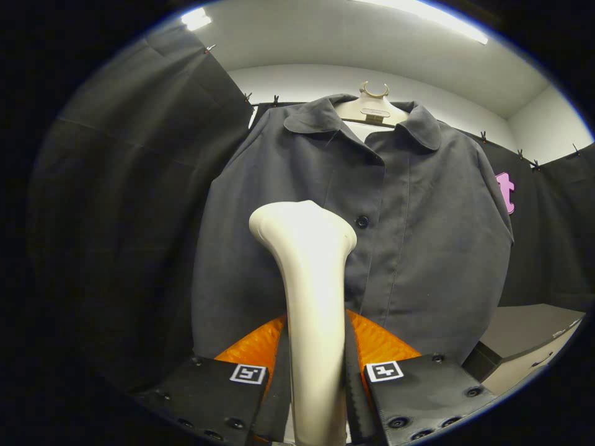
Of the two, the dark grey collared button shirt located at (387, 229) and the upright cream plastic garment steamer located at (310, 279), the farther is the dark grey collared button shirt.
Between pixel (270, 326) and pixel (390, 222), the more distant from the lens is pixel (390, 222).
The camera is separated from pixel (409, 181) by 0.234 m.
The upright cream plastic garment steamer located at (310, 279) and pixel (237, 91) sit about 1.375 m from each other.
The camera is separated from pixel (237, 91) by 0.984 m.
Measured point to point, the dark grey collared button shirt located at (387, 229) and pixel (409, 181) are 0.084 m apart.
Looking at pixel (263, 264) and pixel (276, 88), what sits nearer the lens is pixel (263, 264).
